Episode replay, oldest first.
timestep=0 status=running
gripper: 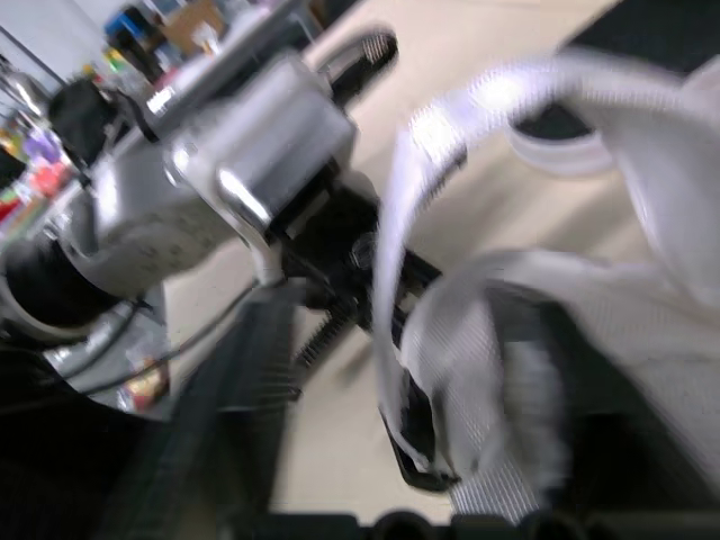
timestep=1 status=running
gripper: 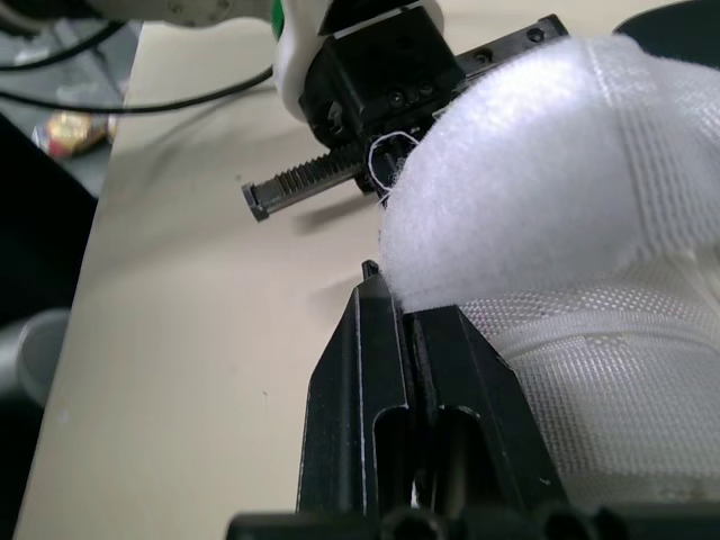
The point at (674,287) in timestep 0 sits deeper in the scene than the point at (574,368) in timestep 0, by 3.3 centimetres.
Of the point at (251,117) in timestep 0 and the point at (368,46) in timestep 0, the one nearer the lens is the point at (251,117) in timestep 0.
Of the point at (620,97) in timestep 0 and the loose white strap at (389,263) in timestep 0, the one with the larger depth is the loose white strap at (389,263) in timestep 0.
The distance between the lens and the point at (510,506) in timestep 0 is 8.3 centimetres.
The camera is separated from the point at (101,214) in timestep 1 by 23.1 centimetres.
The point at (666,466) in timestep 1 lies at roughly 7.2 centimetres from the camera.
